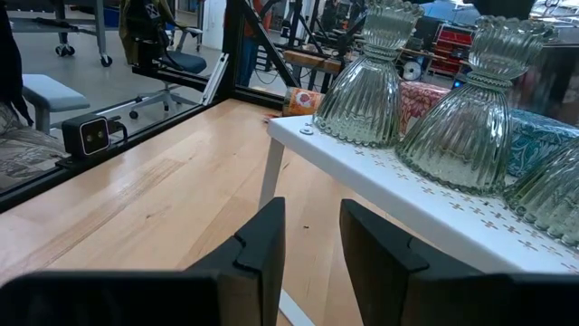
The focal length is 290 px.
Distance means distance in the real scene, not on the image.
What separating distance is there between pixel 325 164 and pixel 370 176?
30 millimetres

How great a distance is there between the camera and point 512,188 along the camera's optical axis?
160mm

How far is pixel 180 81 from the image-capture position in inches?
31.80

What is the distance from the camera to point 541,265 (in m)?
0.114

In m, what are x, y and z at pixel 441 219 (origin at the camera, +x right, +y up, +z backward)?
(0.069, -0.026, -0.131)

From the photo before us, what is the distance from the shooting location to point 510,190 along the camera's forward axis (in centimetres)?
16.0

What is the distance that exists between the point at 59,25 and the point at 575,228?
4.528m

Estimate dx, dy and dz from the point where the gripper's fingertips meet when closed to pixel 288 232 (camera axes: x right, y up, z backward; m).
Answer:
(-0.011, -0.064, -0.236)

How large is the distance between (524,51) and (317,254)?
0.822 ft

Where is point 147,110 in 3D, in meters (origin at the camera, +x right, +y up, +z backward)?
(-1.352, 0.505, -2.816)

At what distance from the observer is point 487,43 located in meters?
0.156

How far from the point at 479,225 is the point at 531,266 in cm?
2.4

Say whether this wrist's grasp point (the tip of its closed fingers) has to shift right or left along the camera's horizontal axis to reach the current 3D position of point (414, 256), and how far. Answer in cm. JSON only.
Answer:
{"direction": "right", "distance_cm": 1.7}

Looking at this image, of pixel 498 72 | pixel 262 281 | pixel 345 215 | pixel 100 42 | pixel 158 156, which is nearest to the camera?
pixel 262 281

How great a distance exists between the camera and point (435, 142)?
0.166 metres

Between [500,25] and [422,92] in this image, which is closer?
[500,25]

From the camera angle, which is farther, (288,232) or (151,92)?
(151,92)

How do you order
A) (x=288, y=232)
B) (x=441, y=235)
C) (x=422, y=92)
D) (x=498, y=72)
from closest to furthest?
(x=441, y=235) → (x=498, y=72) → (x=422, y=92) → (x=288, y=232)

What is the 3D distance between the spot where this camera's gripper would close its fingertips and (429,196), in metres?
0.073

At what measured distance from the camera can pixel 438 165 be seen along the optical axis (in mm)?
163

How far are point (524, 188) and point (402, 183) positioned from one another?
6.3cm

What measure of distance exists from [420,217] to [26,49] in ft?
16.634

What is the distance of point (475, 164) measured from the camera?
6.19 inches

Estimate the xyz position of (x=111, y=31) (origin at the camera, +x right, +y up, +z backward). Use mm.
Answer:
(-2224, 1652, -3662)

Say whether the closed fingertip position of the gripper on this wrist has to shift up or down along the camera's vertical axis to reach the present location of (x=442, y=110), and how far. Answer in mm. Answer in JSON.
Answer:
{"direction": "up", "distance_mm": 48}

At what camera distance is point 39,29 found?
3160 millimetres
